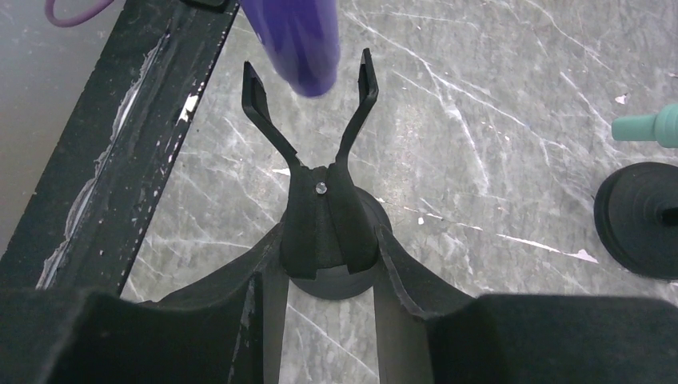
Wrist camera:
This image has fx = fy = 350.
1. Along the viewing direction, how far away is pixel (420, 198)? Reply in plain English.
The camera's distance to pixel (420, 198) comes out to 34.6 cm.
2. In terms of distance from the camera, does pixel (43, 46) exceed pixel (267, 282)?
yes
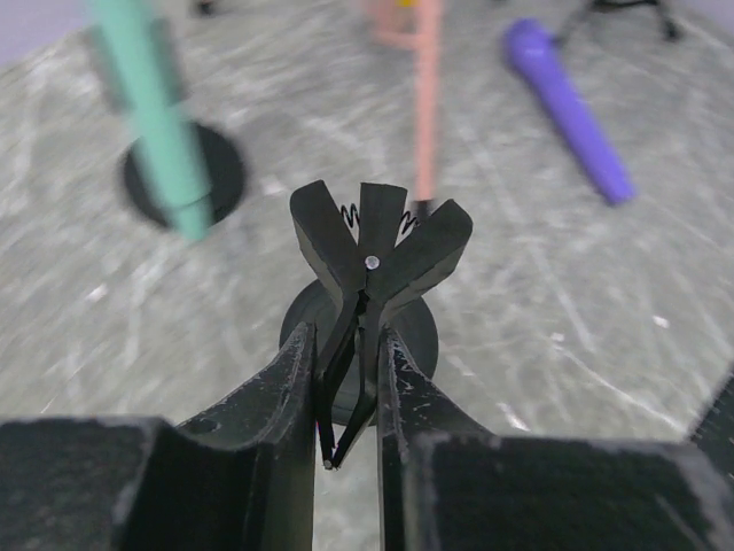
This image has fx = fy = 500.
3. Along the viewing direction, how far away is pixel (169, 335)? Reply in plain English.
The camera's distance to pixel (169, 335) comes out to 40.7 cm.
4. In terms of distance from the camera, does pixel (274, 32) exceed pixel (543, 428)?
yes
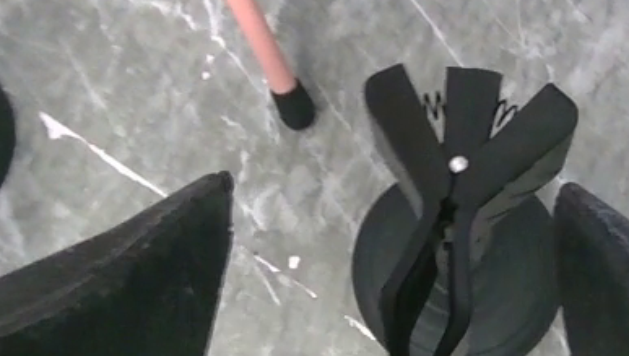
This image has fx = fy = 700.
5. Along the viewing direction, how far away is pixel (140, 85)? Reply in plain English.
The camera's distance to pixel (140, 85) comes out to 42.6 cm.
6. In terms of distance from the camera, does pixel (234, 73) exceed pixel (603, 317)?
yes
